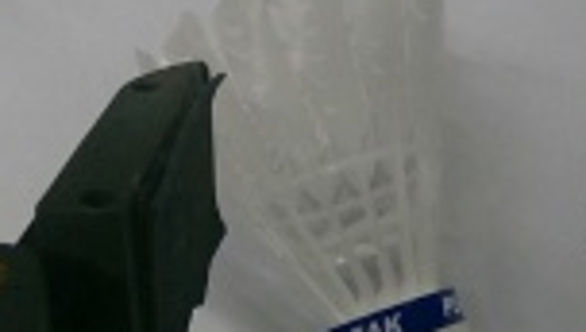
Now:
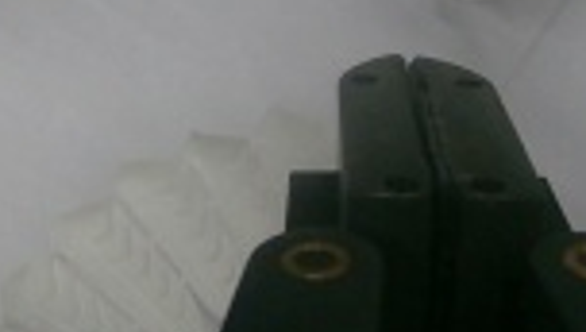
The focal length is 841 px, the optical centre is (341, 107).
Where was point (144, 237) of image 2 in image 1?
hidden
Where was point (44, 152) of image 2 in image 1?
out of view
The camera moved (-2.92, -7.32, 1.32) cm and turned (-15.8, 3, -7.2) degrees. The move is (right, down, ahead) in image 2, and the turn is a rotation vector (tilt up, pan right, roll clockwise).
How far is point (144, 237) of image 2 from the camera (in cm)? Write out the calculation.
Match in image 1: hidden, so can't triangulate
Depth by eye ≈ 16.7 cm
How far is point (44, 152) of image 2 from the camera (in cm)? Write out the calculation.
Match in image 1: out of view, so can't triangulate
Depth by eye ≈ 17.8 cm
